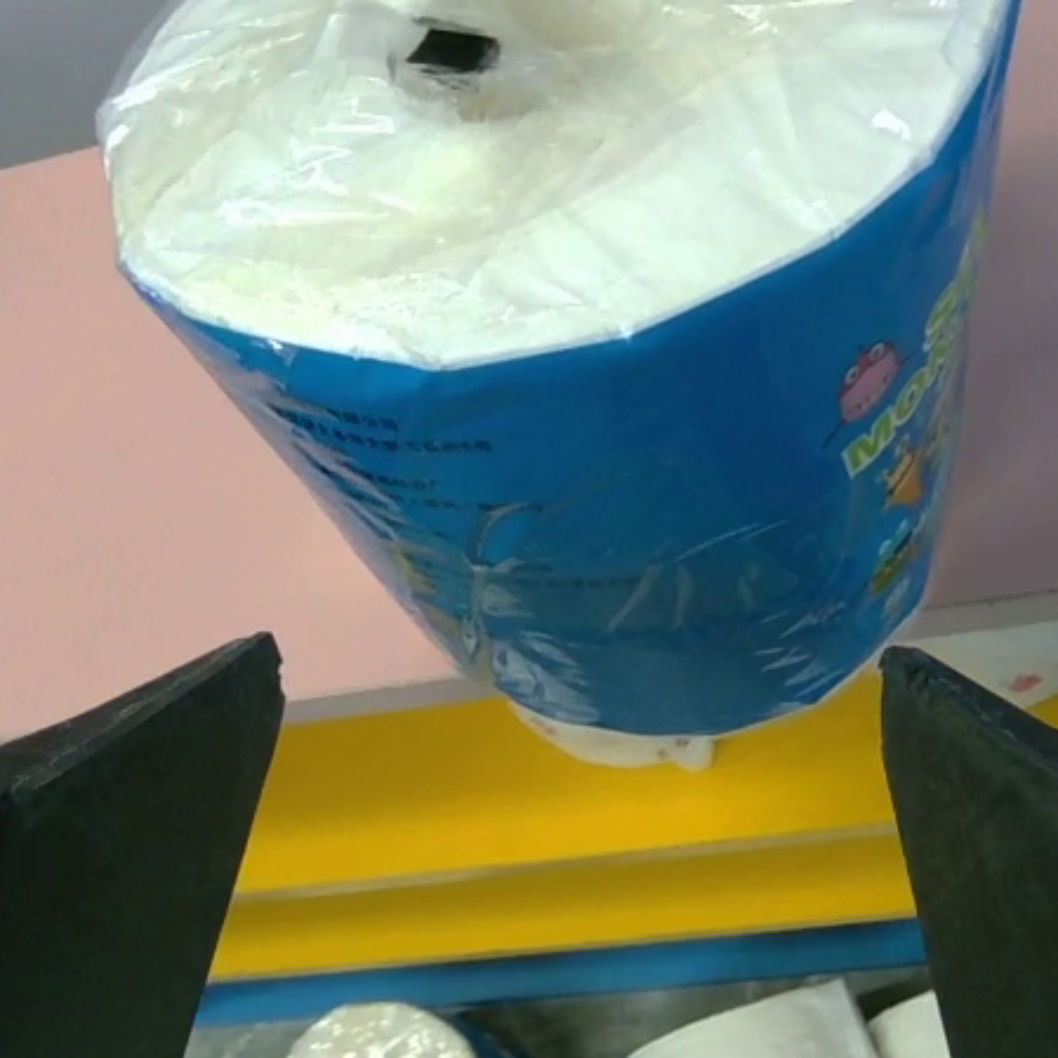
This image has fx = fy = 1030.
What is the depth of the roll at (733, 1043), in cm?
43.3
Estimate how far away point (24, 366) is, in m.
0.271
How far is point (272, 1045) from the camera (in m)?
0.567
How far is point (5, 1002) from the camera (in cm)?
8.5
